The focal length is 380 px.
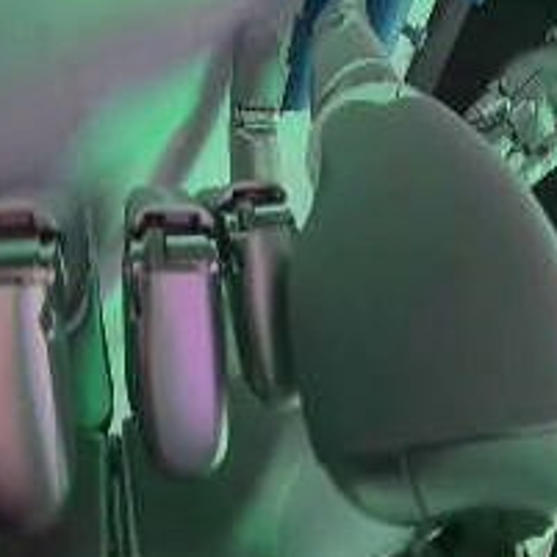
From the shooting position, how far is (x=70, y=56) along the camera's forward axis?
0.240 ft

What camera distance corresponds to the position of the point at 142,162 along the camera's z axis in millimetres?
116

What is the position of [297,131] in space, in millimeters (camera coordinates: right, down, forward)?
(11, -67, 207)

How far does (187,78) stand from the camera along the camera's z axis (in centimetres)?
11.0

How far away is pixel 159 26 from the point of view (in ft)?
0.29

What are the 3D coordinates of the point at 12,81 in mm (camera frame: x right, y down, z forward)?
(-59, -30, 64)

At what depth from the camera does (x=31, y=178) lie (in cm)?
8.4

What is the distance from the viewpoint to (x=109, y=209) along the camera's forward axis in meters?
0.12

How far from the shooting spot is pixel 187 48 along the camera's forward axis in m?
0.10

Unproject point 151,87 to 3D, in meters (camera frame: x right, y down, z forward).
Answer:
(-0.038, -0.043, 0.100)

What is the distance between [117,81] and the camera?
89 mm

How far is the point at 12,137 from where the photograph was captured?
0.237 ft
